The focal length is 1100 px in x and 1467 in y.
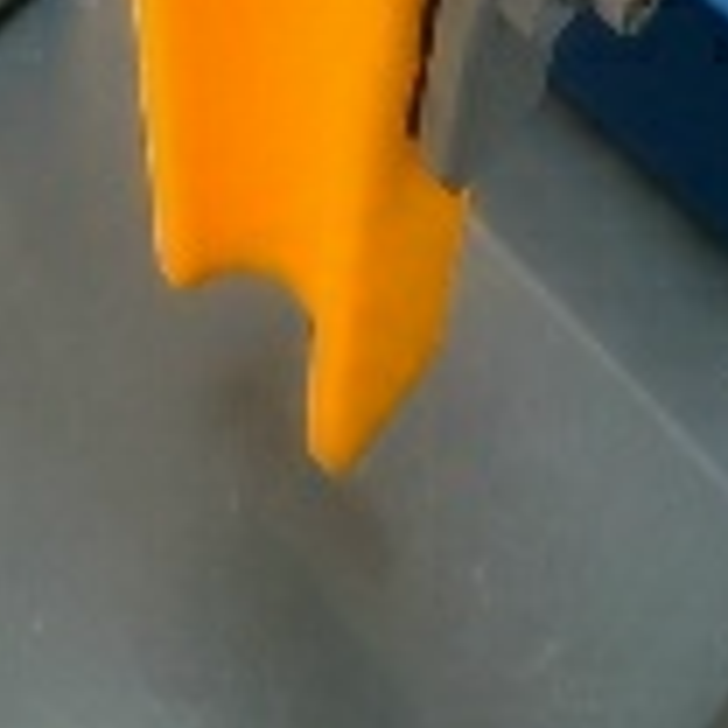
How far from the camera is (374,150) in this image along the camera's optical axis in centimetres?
13.4

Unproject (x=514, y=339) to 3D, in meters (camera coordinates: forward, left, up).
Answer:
(0.252, -0.033, 0.005)

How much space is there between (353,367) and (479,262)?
93 mm

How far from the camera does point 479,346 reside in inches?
9.88

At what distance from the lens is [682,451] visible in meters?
0.244

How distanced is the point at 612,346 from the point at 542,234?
0.084 feet

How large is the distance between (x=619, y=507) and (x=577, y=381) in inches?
0.89

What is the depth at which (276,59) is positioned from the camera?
15.7 cm

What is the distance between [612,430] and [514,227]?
42 mm

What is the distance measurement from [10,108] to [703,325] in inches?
6.74

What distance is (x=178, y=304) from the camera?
0.827 feet

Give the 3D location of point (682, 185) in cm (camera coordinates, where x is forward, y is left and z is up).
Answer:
(26.0, -7.3, 3.2)

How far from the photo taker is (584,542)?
0.236 m

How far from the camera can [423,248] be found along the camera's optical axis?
0.533 feet

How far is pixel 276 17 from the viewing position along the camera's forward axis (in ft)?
0.497

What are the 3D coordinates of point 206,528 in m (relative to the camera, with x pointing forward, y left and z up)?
(0.234, 0.033, -0.026)

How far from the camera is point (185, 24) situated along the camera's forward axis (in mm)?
153
